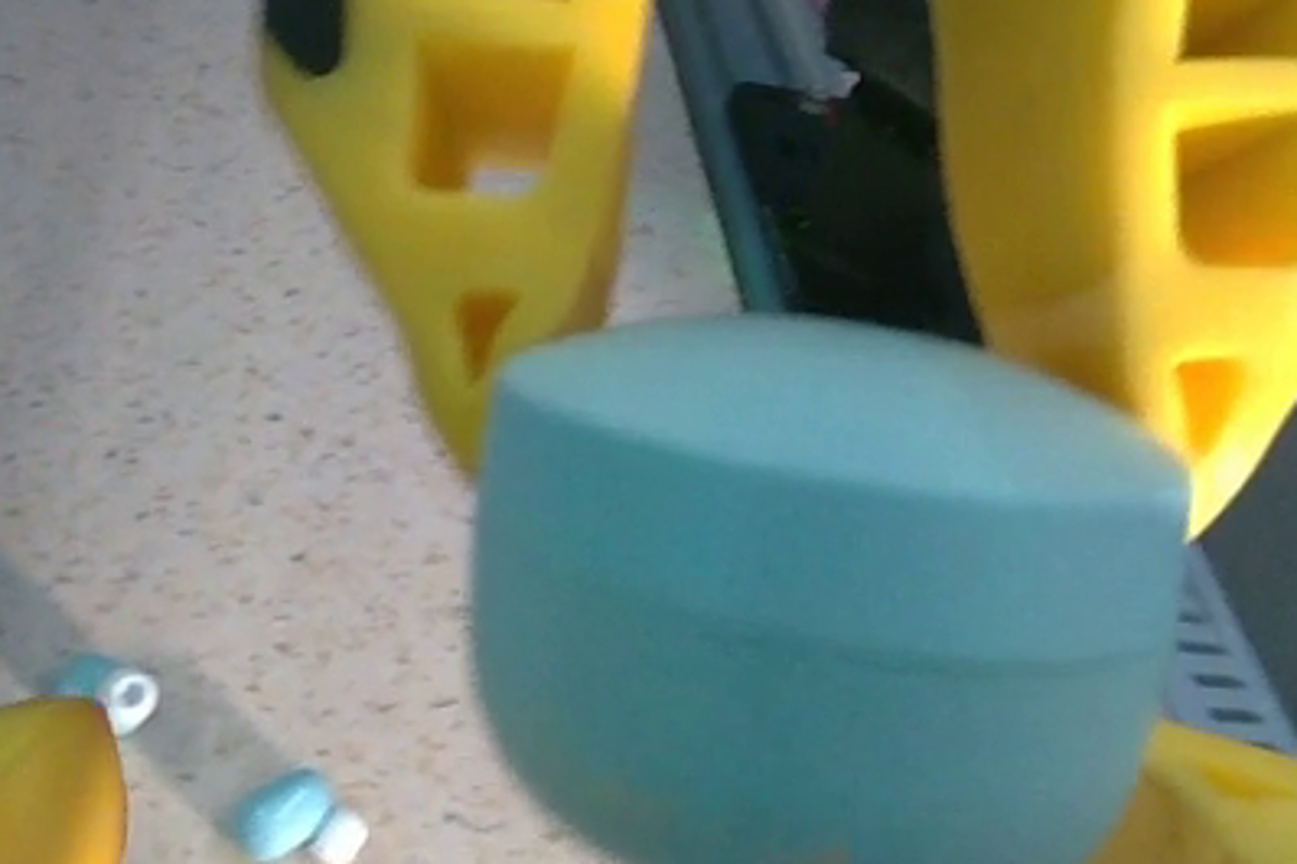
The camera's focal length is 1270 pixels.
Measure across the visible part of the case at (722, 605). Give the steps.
True size ~ 3.5 cm
Edge pixels: (474, 564), (1165, 679)
Size in the image = sqrt((1165 - 474)**2 + (679 - 564)**2) = 701 px
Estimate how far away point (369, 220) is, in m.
0.09
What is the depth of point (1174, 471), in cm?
6.6
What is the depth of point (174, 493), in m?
0.32
